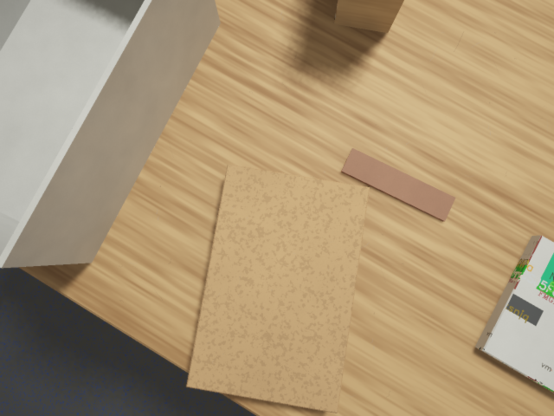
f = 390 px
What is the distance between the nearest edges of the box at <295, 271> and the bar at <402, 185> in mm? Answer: 8
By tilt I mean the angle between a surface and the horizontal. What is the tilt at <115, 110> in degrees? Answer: 90
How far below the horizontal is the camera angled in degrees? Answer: 84
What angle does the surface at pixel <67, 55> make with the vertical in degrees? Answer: 90
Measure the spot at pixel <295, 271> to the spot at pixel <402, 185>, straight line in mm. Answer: 108
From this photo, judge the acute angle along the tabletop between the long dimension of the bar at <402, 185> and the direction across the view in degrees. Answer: 26
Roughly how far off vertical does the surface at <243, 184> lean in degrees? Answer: 90
